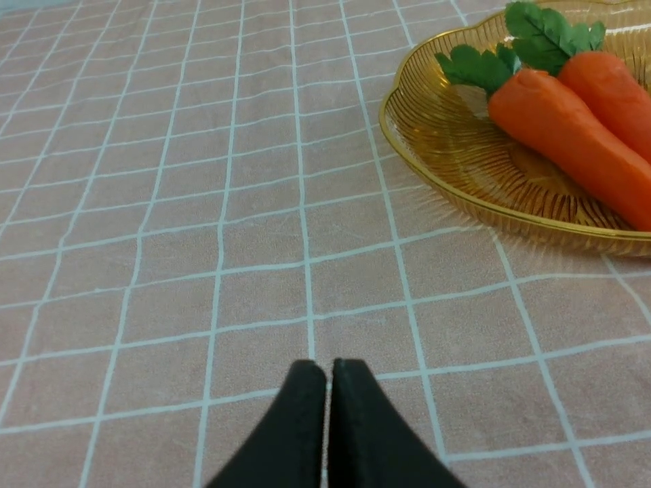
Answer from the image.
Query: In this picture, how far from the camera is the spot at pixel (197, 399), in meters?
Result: 0.269
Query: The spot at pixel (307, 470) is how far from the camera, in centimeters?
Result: 7.7
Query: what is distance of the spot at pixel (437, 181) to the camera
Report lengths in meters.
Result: 0.303
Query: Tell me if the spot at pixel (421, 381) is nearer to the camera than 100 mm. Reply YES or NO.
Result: NO
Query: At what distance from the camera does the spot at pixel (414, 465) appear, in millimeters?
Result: 79
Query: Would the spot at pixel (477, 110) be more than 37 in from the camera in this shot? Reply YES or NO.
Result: NO
